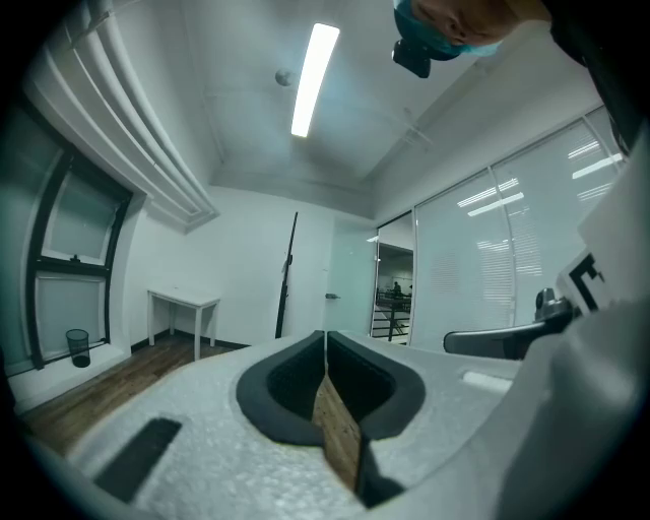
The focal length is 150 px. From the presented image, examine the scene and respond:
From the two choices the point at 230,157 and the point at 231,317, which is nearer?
the point at 231,317

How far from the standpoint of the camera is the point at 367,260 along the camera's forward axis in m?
2.679

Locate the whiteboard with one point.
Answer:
(287,274)

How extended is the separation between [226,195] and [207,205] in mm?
496

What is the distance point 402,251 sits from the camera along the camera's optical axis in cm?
339.9

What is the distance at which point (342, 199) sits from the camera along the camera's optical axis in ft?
9.502

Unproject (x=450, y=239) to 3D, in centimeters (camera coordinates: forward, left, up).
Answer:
(143.3, -139.0, 20.8)

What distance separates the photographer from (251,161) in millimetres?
2495

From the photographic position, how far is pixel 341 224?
2.659 m

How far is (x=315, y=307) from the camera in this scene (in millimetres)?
2342

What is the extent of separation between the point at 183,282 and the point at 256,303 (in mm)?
1245

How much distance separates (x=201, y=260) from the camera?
200.0cm

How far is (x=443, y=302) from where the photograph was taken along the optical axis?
1391mm

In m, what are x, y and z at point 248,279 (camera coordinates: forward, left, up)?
(2.156, 1.170, -0.333)

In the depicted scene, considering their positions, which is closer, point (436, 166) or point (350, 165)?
point (436, 166)

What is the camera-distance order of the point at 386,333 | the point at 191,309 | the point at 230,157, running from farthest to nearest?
the point at 386,333 → the point at 230,157 → the point at 191,309

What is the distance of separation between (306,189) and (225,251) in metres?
1.777

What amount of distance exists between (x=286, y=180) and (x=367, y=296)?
8.447 ft
